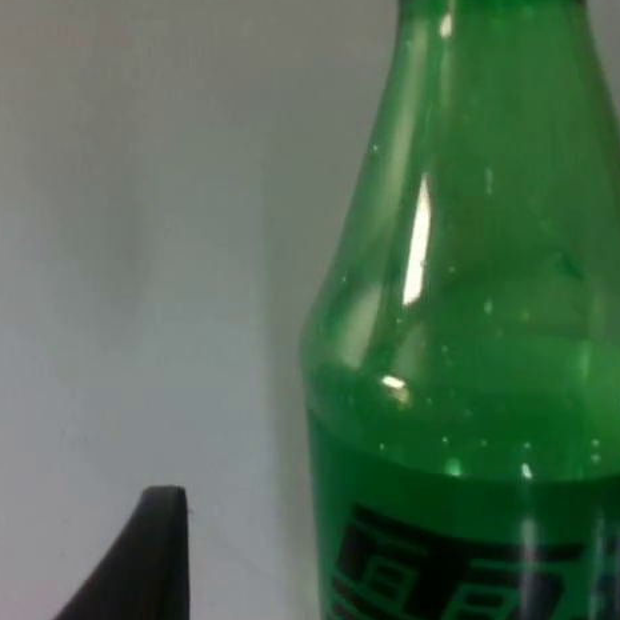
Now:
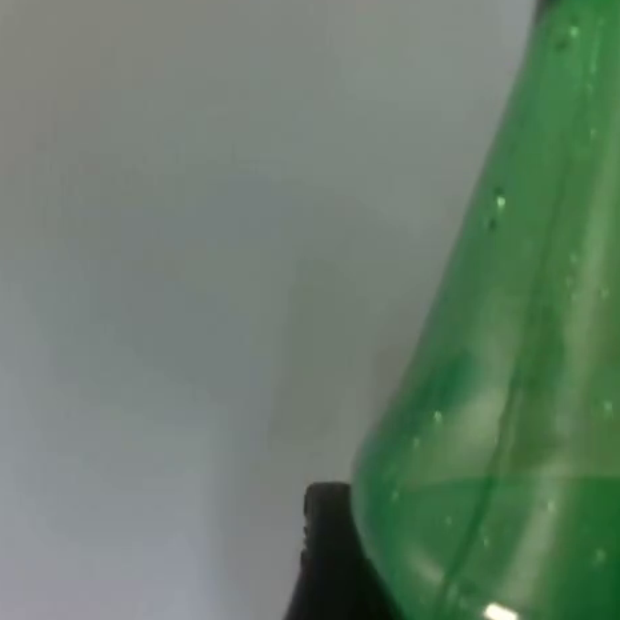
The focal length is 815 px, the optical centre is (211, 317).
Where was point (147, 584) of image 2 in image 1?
[201, 382]
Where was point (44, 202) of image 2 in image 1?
[156, 16]
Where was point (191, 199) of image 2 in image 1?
[293, 29]
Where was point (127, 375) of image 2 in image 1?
[209, 192]
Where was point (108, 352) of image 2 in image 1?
[195, 169]
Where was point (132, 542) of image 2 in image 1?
[193, 344]
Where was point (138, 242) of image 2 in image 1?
[237, 66]
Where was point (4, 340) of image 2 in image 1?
[103, 146]
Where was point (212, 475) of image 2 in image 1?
[273, 294]
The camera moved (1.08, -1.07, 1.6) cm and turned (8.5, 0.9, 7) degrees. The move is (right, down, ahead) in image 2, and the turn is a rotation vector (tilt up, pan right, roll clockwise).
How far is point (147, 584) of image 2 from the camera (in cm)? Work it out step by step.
In image 1: (201, 382)
Lens distortion: small
Corrected for the turn = (201, 382) rotated by (-8.5, -0.9, -7) degrees = (204, 507)
Parallax in y = 507 - 584 = -77 px
Pixels from centre = 507 - 317 = 190 px
Depth = (focal length * move down - pixels from centre * move ahead) / parallax = (815 * (-1.07) - 190 * 1.6) / (-77) = (-872.05 - 304) / (-77) = -1176.05 / (-77) = 15.3 cm
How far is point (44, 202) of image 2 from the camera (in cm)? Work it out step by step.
In image 1: (156, 16)
Lens distortion: small
Corrected for the turn = (156, 16) rotated by (-8.5, -0.9, -7) degrees = (118, 156)
Parallax in x = 118 - 44 = 74 px
Pixels from centre = 118 - 211 = -93 px
Depth = (focal length * move right - pixels from centre * move ahead) / parallax = (815 * 1.08 - (-93) * 1.6) / 74 = (880.2 - (-148.8)) / 74 = 1029 / 74 = 13.9 cm
